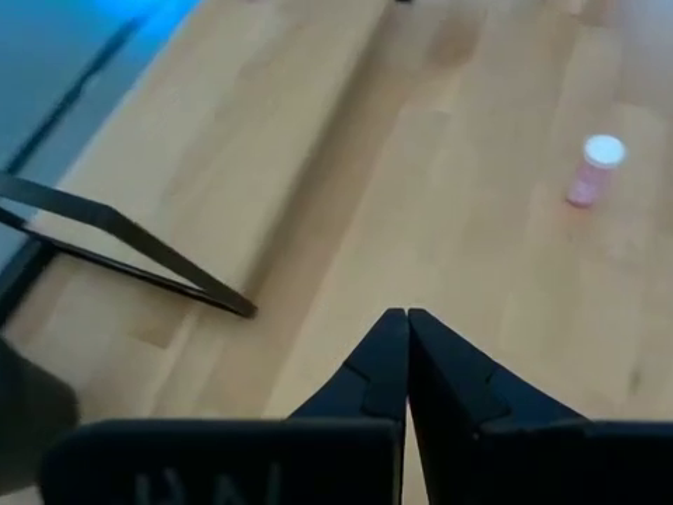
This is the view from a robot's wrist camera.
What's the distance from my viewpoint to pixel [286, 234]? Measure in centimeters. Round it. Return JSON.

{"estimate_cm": 40}

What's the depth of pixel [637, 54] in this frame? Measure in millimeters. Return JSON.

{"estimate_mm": 434}

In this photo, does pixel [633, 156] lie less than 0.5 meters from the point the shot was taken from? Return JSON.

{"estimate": true}

